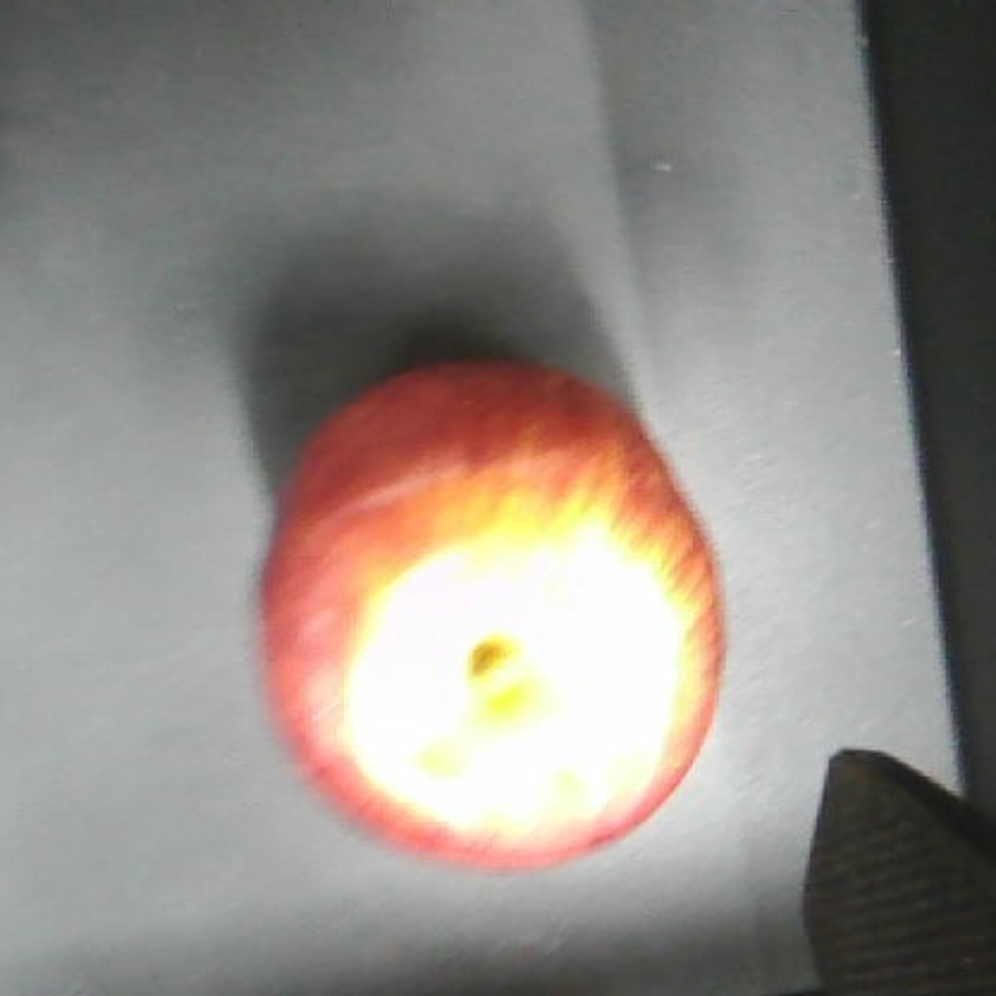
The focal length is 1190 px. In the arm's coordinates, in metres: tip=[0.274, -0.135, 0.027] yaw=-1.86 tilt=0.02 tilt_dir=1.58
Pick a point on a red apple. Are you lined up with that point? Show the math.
Red apple: pixel (493, 610)
Where the gripper would land: (417, 621)
Offset right in the picture ~ 0.011 m
Offset up in the picture ~ 0.002 m
Picture right, in the arm's axes = (cos(yaw), sin(yaw)) = (cos(-1.86), sin(-1.86)) = (-0.285, -0.958)
Picture up, in the arm's axes = (-sin(yaw), cos(yaw)) = (0.958, -0.285)
Move = offset right * picture right + offset up * picture up = 0.011 * (-0.285, -0.958) + 0.002 * (0.958, -0.285) = (-0.001, -0.011) m
Goal = tip + move = (0.274, -0.135) + (-0.001, -0.011) = (0.273, -0.146) m
Length of the move = sqrt((-0.001)**2 + (-0.011)**2) = 0.011 m
Lined up (within 0.02 m)? 0.011 < 0.02, so yes
